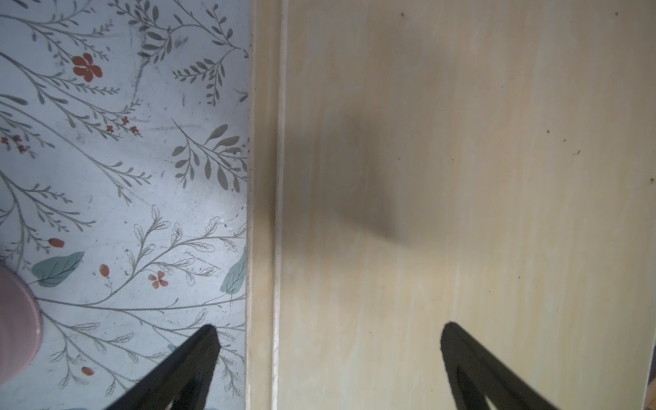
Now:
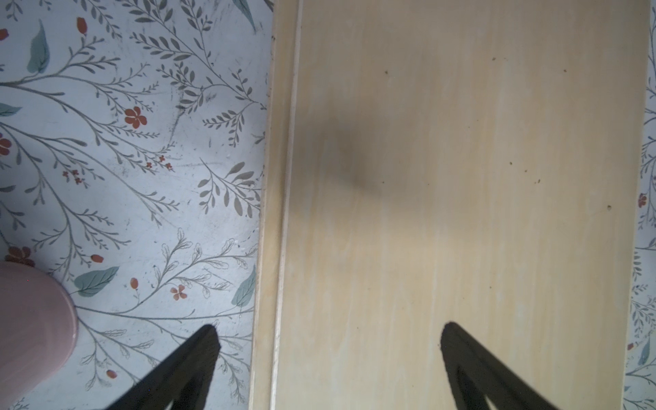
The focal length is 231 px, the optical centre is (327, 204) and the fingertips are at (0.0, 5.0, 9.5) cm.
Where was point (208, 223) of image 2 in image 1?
[187, 199]
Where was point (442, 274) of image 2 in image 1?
[466, 265]
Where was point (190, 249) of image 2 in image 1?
[167, 230]
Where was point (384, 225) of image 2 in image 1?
[400, 211]
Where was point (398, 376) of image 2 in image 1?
[414, 378]
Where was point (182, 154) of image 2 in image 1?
[150, 115]
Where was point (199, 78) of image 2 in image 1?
[164, 15]
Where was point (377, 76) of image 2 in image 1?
[391, 19]
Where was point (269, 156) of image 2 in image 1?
[254, 126]
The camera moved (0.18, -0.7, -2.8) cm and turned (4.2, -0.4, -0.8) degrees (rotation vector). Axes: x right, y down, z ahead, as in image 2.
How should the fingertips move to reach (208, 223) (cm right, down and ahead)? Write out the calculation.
Same point in image 1: (187, 199)
Lens distortion: small
Without the rotation = (187, 199) rotated by (-4.2, 0.4, 0.8) degrees = (189, 214)
Shift in x = 189 - 208 = -19 px
Pixels from centre = 189 - 327 = -138 px
Depth = (focal length · move right - pixels from centre · move ahead) / shift = (231 · 0.18 - (-138) · (-2.8)) / (-19) = (41.58 - 386.4) / (-19) = -344.82 / (-19) = 18.1 cm
Right of the camera = (x - centre x) · depth / focal length = (208 - 327) · 18.1 / 231 = -9.3 cm
Down from the camera = (y - centre y) · depth / focal length = (223 - 204) · 18.1 / 231 = 1.5 cm
From the fingertips = (right, down, depth) - fingertips = (-9.3, 1.5, 18.1) - (0.0, 5.0, 9.5) = (-9.3, -3.5, 8.6) cm
Between the fingers? no
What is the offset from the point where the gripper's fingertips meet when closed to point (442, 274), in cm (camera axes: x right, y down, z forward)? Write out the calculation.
Same point in image 1: (466, 265)
Lens distortion: small
Without the rotation = (466, 265) rotated by (-4.2, 0.4, 0.8) degrees = (470, 286)
Shift in x = 470 - 442 = 28 px
Pixels from centre = 470 - 327 = 143 px
Depth = (focal length · move right - pixels from centre · move ahead) / shift = (231 · 0.18 - 143 · (-2.8)) / 28 = (41.58 - (-400.4)) / 28 = 441.98 / 28 = 15.8 cm
Right of the camera ≈ 7.8 cm
Down from the camera ≈ 4.5 cm
From the fingertips = (right, down, depth) - fingertips = (7.8, 4.5, 15.8) - (0.0, 5.0, 9.5) = (7.8, -0.5, 6.3) cm
Between the fingers? no
